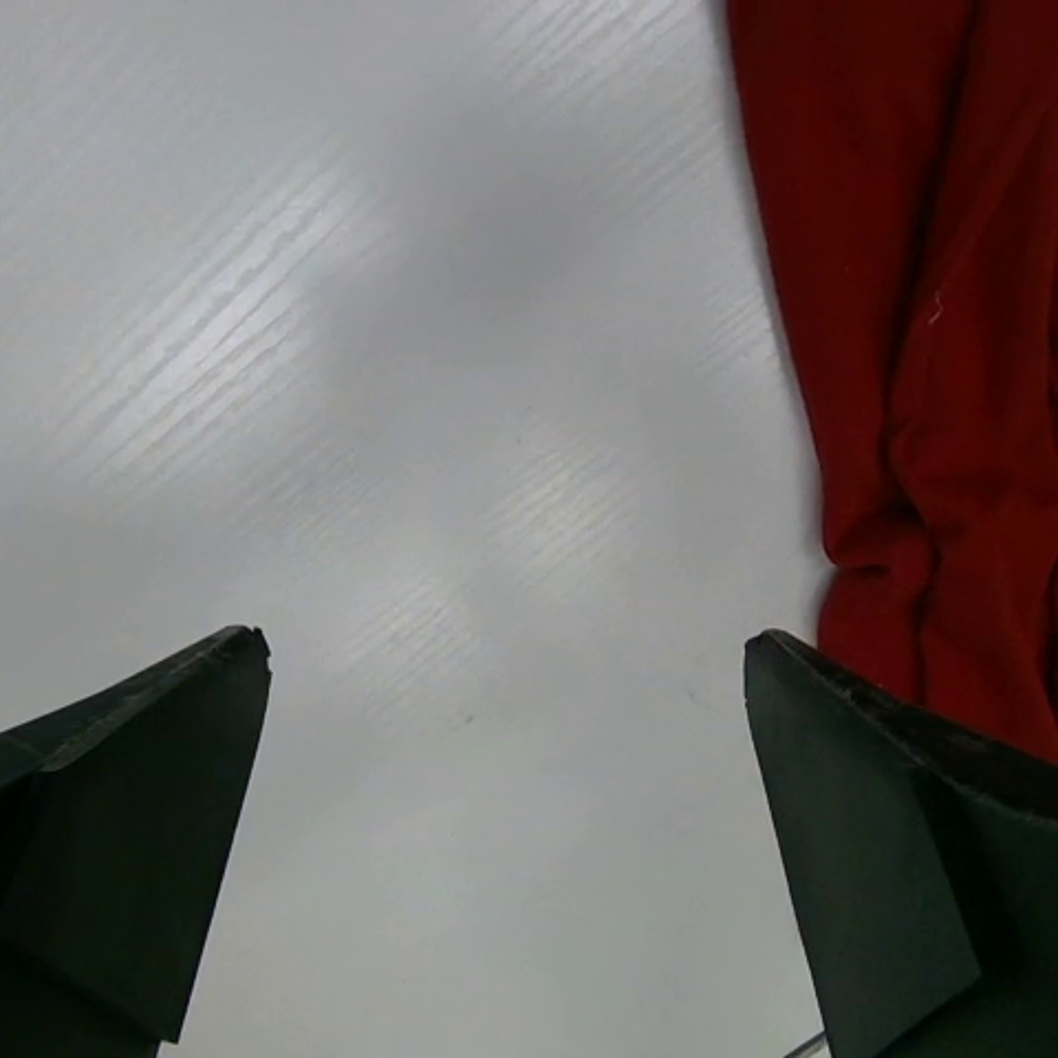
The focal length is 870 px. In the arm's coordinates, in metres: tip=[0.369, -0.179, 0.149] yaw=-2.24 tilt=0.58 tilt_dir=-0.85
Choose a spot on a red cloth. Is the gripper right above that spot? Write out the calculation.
Red cloth: pixel (997, 181)
Spot straight below the gripper: (472, 461)
Gap right in the image ≈ 0.154 m
Gap up in the image ≈ 0.082 m
Image right, in the arm's axes = (cos(yaw), sin(yaw)) = (cos(-2.24), sin(-2.24)) = (-0.620, -0.784)
Image up, in the arm's axes = (-sin(yaw), cos(yaw)) = (0.784, -0.620)
Move = gap right × image right + gap up × image up = 0.154 × (-0.620, -0.784) + 0.082 × (0.784, -0.620) = (-0.031, -0.172) m
Goal = tip + move = (0.369, -0.179) + (-0.031, -0.172) = (0.338, -0.351) m
Distance to move = √((-0.031)² + (-0.172)²) = 0.175 m
Lined up (within 0.02 m)? 0.175 ≥ 0.02, so no
